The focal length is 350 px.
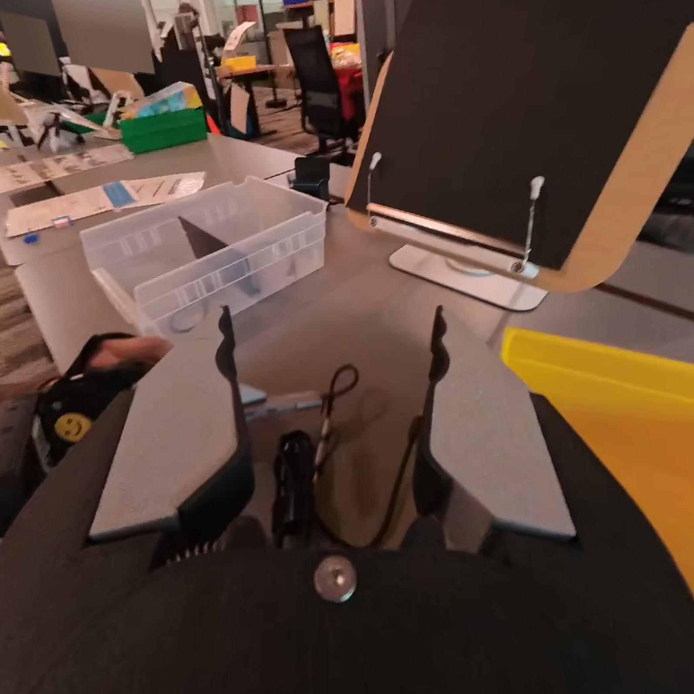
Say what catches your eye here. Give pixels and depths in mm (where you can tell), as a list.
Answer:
- clear plastic organiser box (210, 246)
- stand (526, 101): 364 mm
- hub (278, 406): 358 mm
- yellow bin (639, 439): 289 mm
- looped adapter (341, 381): 387 mm

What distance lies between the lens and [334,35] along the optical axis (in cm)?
383.6

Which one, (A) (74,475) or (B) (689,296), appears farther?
(B) (689,296)

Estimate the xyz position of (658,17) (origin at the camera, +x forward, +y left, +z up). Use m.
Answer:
(0.306, -0.269, 0.287)

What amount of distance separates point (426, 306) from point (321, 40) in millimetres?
2512

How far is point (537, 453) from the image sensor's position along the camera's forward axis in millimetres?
75

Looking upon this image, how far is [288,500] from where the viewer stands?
0.910 ft

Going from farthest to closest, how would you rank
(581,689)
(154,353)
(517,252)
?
(517,252) → (154,353) → (581,689)

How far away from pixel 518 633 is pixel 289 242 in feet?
1.589

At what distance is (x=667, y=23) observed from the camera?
30.3 centimetres

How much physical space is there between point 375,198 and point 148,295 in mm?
312

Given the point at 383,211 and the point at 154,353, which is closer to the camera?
the point at 154,353

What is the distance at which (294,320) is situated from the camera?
0.468 m

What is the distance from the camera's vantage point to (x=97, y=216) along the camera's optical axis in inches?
30.46

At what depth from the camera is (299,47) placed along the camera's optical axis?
232.2 centimetres

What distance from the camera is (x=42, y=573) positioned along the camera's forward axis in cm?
5.3

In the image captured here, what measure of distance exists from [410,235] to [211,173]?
2.563ft

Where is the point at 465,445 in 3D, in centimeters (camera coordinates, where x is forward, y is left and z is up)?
(7.6, -2.5, -2.1)
